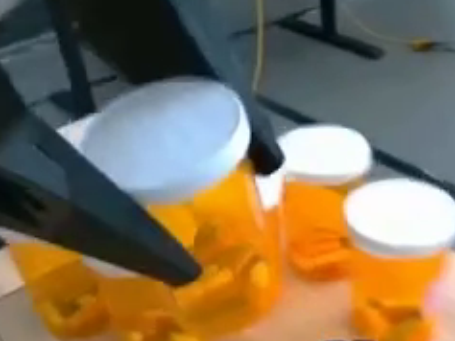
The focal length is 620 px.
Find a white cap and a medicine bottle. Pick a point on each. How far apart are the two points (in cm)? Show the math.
White cap: at (404, 213), depth ≈ 25.2 cm
Medicine bottle: at (327, 150), depth ≈ 29.3 cm
Gap in the image plane ≈ 4.4 cm
Depth gap = 29.3 - 25.2 = 4.1 cm
Total distance = √(gap in the image plane² + depth gap²) = √(4.4² + 4.1²) = 6.0 cm
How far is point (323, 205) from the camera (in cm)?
28.6
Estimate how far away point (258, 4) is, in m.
3.782
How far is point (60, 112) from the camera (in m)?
2.721
